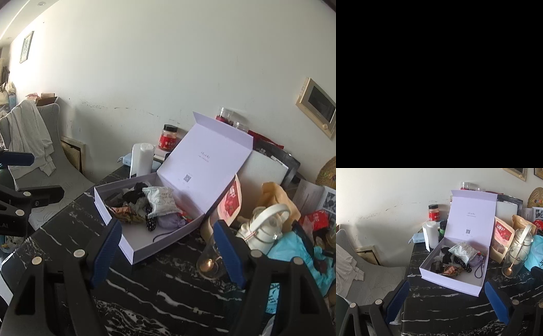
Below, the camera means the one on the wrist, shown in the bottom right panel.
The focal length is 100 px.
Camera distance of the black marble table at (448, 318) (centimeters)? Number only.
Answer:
26.5
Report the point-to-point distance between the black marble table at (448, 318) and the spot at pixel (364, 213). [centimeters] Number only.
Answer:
85.7
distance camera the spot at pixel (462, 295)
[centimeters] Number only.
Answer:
32.2
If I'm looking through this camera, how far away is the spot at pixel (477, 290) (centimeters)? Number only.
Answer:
29.3
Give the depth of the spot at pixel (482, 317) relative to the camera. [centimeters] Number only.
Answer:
24.9
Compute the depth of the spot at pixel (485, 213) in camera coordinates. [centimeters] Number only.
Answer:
42.2
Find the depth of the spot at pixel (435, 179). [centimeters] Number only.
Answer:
51.1
